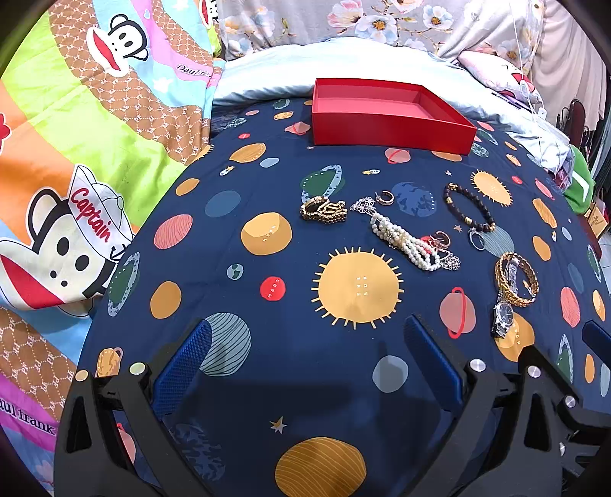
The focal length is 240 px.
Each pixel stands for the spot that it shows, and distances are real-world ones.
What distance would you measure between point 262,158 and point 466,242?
26.0 centimetres

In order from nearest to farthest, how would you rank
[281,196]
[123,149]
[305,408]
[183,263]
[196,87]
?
[305,408], [183,263], [281,196], [123,149], [196,87]

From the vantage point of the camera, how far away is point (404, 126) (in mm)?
257

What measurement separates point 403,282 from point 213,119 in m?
0.572

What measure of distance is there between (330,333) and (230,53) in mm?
1378

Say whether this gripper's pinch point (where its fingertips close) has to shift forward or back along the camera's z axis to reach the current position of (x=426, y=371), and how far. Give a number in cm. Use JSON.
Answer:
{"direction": "back", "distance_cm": 4.7}

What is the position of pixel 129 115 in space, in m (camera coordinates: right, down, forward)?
(-0.314, -0.237, 0.280)

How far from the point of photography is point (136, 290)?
177 mm

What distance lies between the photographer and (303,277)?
17.7 centimetres

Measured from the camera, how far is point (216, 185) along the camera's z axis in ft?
0.853

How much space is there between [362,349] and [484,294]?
115 mm

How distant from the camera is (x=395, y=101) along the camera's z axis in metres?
0.411

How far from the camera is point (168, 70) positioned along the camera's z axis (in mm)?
387

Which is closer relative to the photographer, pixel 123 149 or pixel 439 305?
pixel 439 305

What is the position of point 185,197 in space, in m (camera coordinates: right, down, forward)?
(-0.146, -0.062, 0.254)

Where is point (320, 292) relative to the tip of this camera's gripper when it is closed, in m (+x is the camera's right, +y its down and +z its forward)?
(0.011, -0.003, 0.038)

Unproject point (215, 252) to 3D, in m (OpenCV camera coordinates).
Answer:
(-0.079, 0.003, 0.197)

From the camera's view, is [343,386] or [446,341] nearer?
[446,341]

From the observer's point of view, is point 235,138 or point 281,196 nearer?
point 281,196

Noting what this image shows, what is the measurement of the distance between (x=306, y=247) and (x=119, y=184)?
28.7 centimetres

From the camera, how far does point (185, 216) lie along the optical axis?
232mm

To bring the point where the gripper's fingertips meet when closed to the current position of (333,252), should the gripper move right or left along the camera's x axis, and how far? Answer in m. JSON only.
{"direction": "right", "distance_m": 0.023}

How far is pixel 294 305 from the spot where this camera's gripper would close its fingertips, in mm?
34

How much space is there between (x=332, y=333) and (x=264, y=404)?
0.065 m

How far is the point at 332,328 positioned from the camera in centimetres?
15.1

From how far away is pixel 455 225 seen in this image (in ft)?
0.653

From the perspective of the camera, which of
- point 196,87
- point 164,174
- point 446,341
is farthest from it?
point 196,87
